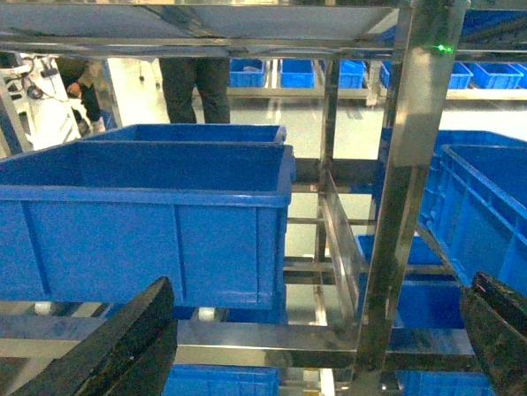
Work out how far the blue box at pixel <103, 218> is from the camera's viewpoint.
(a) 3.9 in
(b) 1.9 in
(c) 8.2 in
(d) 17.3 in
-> (d)
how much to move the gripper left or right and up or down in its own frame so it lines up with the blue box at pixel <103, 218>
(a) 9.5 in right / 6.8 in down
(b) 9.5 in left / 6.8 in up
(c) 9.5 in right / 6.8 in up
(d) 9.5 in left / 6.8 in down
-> (d)
